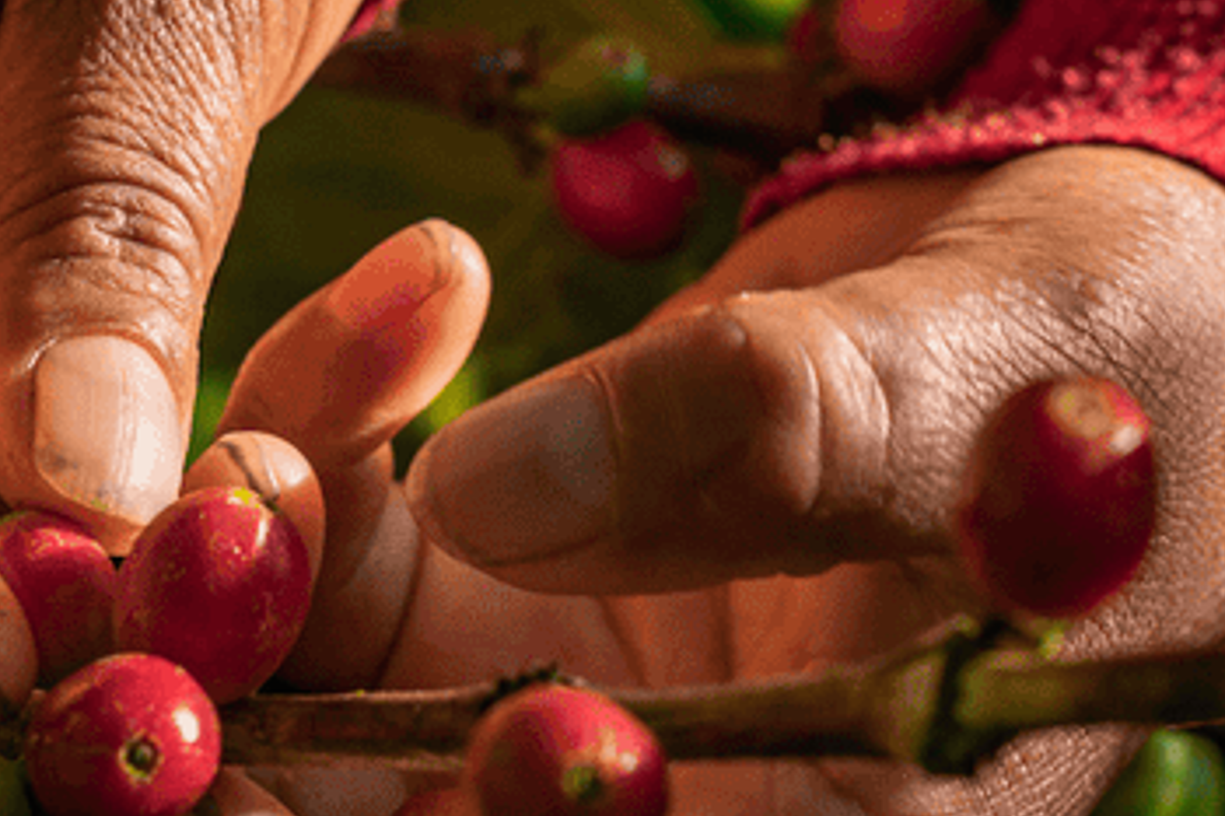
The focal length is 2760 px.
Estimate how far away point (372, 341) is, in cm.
23.1
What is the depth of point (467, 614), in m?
0.268
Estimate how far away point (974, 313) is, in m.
0.245
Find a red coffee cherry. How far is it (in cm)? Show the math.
Position in the image: (1058, 499)
Opposite edges: (1023, 614), (1093, 379)
Size in the image = sqrt((1093 - 1023)^2 + (614 - 379)^2) = 245 px
Physical size: about 1.6 cm
Distance from the camera = focal length * physical size / size in the image = 2760 * 1.6 / 245 = 18.0 cm
